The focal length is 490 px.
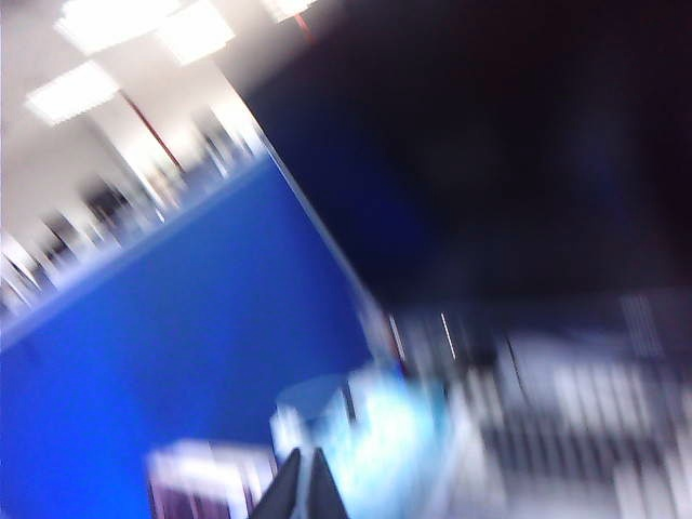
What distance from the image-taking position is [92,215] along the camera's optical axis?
277.1 cm

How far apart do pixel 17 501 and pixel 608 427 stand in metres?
0.720

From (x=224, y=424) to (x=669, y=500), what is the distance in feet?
1.934

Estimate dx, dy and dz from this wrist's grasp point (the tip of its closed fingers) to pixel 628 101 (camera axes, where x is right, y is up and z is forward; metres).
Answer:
(0.197, 0.144, 0.240)

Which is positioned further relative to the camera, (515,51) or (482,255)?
(482,255)

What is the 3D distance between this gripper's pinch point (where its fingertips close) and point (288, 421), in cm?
72.0

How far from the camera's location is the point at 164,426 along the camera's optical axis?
728 millimetres

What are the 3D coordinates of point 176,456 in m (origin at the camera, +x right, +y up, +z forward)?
(-0.179, -0.203, 0.503)

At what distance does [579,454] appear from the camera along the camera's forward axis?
0.514 meters

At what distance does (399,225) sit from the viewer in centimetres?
53.6

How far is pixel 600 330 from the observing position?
2.171ft

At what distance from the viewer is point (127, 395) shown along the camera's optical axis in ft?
2.307

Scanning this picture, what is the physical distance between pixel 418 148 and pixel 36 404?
590 millimetres

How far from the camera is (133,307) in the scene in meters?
0.713

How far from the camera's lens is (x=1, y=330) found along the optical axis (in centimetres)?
63.3

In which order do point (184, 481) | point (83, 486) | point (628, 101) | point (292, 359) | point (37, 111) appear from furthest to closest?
point (37, 111) → point (292, 359) → point (83, 486) → point (184, 481) → point (628, 101)

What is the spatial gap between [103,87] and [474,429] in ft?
10.172

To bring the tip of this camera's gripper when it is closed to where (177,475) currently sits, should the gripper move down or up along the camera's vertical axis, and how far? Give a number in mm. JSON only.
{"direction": "down", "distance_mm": 172}

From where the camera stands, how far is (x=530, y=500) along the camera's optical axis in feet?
1.694

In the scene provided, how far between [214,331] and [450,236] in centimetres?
43.2

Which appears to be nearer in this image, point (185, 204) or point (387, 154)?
point (387, 154)

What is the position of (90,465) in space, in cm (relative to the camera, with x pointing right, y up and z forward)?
(-35.8, -28.4, 67.6)

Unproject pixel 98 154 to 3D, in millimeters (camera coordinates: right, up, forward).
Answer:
(-1514, 621, 2955)

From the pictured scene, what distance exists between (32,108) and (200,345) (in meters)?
2.756

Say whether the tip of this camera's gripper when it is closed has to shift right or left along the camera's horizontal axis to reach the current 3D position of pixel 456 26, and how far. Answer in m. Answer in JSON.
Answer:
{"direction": "right", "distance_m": 0.087}

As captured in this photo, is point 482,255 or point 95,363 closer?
point 482,255

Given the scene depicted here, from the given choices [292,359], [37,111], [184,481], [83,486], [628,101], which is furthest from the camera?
[37,111]
